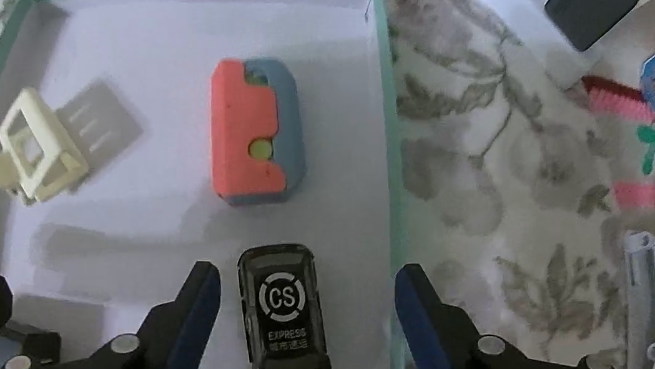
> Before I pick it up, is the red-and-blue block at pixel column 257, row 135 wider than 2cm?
Yes
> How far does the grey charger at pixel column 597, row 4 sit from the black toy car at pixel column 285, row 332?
Approx. 24cm
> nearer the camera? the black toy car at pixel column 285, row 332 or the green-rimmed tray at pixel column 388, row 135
The black toy car
